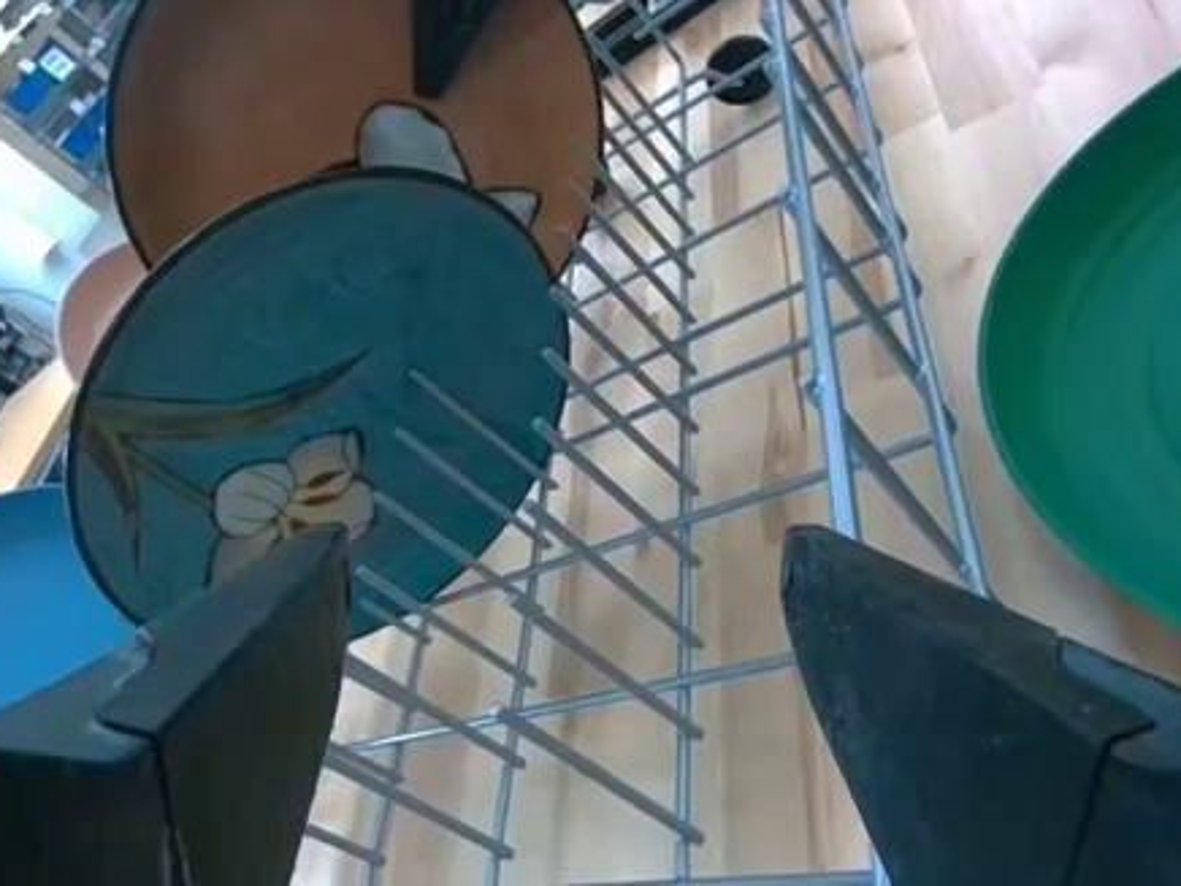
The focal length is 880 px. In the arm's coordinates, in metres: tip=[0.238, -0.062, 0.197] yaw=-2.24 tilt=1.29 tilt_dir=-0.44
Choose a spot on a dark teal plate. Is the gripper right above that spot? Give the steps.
Dark teal plate: at (364, 280)
Where the gripper would land: below the picture
Gap right in the picture ≈ -0.098 m
Gap up in the picture ≈ 0.201 m
Picture right, in the arm's axes = (cos(yaw), sin(yaw)) = (cos(-2.24), sin(-2.24)) = (-0.620, -0.784)
Picture up, in the arm's axes = (-sin(yaw), cos(yaw)) = (0.784, -0.620)
Move = gap right × picture right + gap up × picture up = -0.098 × (-0.620, -0.784) + 0.201 × (0.784, -0.620) = (0.218, -0.048) m
Target = tip + move = (0.238, -0.062) + (0.218, -0.048) = (0.456, -0.110) m
Length of the move = √(0.218² + (-0.048)²) = 0.223 m
Lined up (within 0.02 m)? 0.223 ≥ 0.02, so no
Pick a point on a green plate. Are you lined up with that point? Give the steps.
Green plate: at (1166, 321)
Where the gripper would land: below the picture
Gap right in the picture ≈ 0.118 m
Gap up in the picture ≈ 0.170 m
Picture right, in the arm's axes = (cos(yaw), sin(yaw)) = (cos(-2.24), sin(-2.24)) = (-0.620, -0.784)
Picture up, in the arm's axes = (-sin(yaw), cos(yaw)) = (0.784, -0.620)
Move = gap right × picture right + gap up × picture up = 0.118 × (-0.620, -0.784) + 0.170 × (0.784, -0.620) = (0.060, -0.198) m
Target = tip + move = (0.238, -0.062) + (0.060, -0.198) = (0.298, -0.260) m
Length of the move = √(0.060² + (-0.198)²) = 0.207 m
Lined up (within 0.02 m)? 0.207 ≥ 0.02, so no
